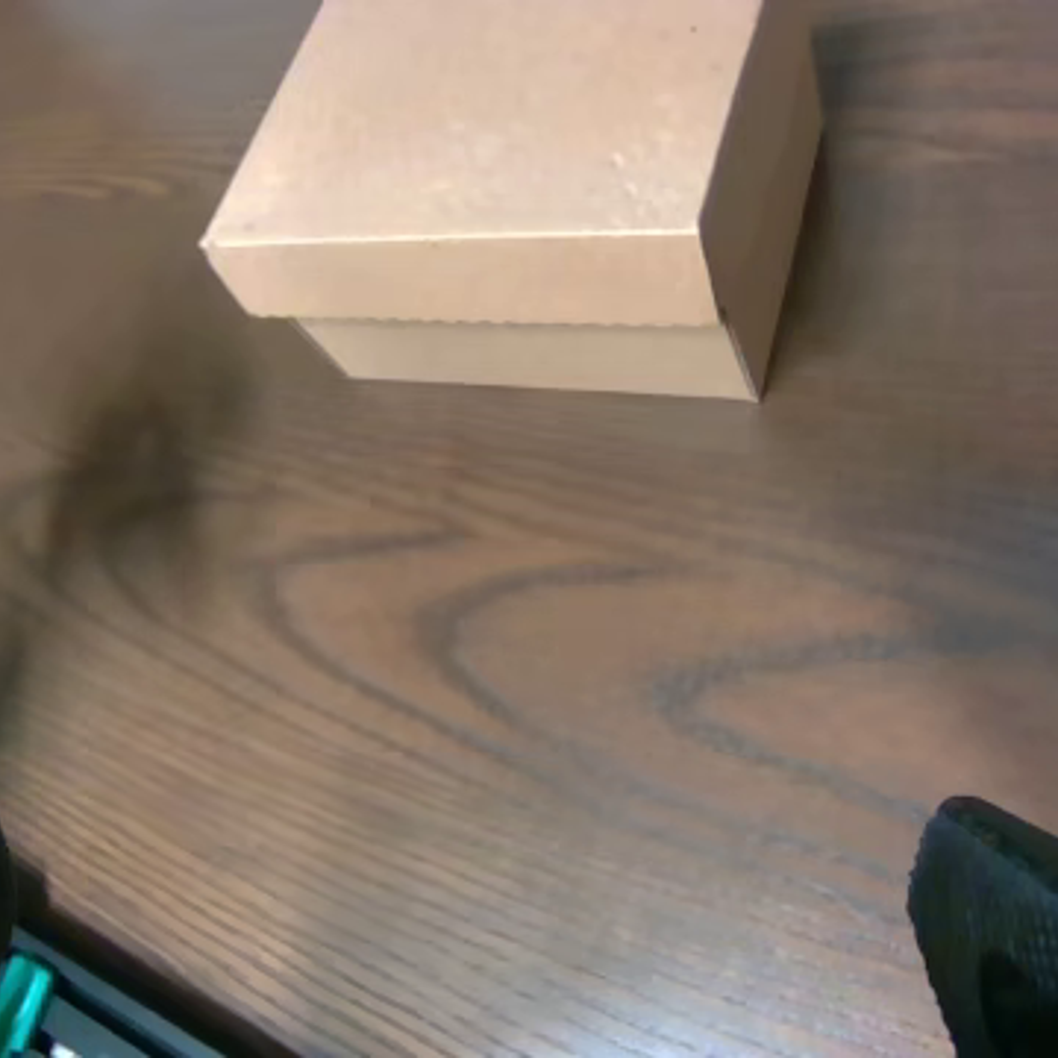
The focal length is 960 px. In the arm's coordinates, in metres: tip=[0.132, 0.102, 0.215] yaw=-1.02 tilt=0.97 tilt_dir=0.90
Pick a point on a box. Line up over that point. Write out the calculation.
Box: pixel (512, 207)
Where the gripper would land: (803, 956)
Error right in the picture ≈ -0.041 m
Error up in the picture ≈ 0.213 m
Picture right, in the arm's axes = (cos(yaw), sin(yaw)) = (cos(-1.02), sin(-1.02)) = (0.523, -0.852)
Picture up, in the arm's axes = (-sin(yaw), cos(yaw)) = (0.852, 0.523)
Move = error right · picture right + error up · picture up = -0.041 · (0.523, -0.852) + 0.213 · (0.852, 0.523) = (0.160, 0.146) m
New position = tip + move = (0.132, 0.102) + (0.160, 0.146) = (0.292, 0.248) m
Distance to move = √(0.160² + 0.146²) = 0.217 m
Lined up before the move (within 0.02 m)? 0.217 ≥ 0.02, so no
